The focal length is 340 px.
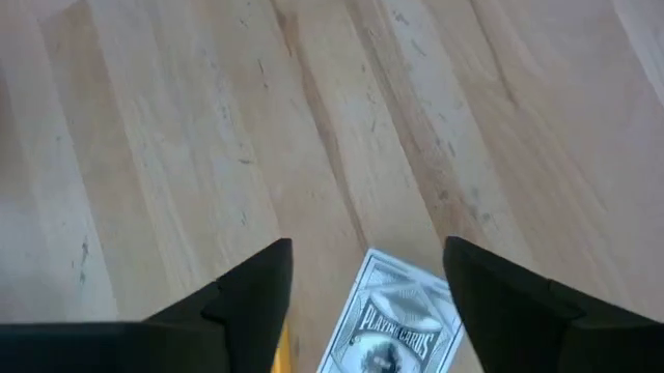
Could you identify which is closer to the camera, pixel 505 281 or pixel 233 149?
pixel 505 281

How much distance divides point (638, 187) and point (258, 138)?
229 mm

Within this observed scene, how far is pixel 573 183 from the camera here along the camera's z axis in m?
0.192

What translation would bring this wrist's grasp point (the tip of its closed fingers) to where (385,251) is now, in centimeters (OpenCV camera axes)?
(2.2, 1.9, 10.1)

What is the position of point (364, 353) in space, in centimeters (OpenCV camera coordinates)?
(1.7, 9.3, 19.1)

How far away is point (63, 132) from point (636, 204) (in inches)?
15.57

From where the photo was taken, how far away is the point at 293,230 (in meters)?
0.224

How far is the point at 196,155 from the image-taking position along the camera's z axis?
0.789ft

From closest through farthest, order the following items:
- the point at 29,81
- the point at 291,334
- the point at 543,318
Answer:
the point at 543,318 < the point at 291,334 < the point at 29,81

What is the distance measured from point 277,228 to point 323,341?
0.258 feet

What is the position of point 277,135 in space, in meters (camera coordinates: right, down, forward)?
(-0.039, -0.037, 0.229)

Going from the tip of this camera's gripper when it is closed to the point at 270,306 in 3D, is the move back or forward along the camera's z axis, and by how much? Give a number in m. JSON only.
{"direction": "back", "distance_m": 0.028}

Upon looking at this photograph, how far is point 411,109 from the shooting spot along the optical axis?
0.213 m

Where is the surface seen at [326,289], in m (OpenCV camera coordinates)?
(-0.005, 0.064, 0.217)

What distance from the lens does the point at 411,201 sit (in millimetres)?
209

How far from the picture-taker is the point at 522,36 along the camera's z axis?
0.662 ft

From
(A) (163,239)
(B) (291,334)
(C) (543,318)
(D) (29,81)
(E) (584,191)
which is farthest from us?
(D) (29,81)

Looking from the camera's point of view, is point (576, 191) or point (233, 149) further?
point (233, 149)

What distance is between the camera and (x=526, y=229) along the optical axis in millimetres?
196

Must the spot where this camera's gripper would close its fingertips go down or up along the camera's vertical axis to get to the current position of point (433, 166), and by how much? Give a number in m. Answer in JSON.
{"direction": "up", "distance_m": 0.034}

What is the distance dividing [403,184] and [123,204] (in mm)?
205

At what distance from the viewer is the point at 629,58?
19.0cm

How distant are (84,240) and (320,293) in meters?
0.189

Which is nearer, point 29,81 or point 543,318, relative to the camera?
point 543,318

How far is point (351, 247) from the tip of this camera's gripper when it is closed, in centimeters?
10.7

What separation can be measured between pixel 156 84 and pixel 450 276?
24.9cm

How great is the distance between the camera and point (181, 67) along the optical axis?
0.811 ft
